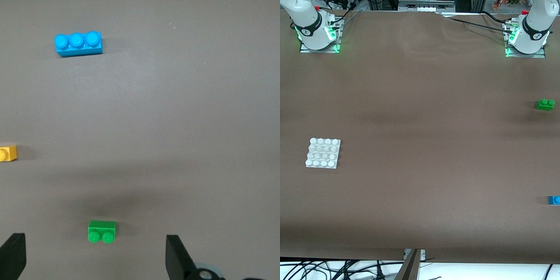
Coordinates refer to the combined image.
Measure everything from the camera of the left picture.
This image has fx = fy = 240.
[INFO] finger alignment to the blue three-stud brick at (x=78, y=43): left by 5.5 cm, then up by 24.3 cm
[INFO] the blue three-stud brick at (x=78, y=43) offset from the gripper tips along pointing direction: 32.7 cm
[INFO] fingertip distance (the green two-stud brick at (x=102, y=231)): 39.1 cm
